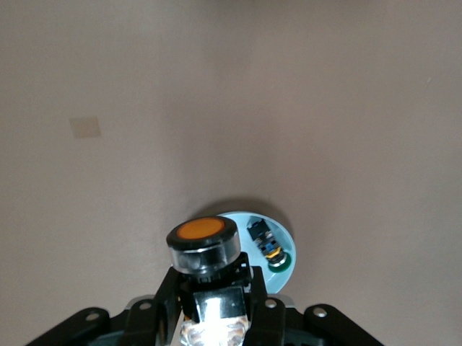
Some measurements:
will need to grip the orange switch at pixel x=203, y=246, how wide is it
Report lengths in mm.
35
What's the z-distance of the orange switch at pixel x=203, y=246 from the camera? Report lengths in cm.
12.9
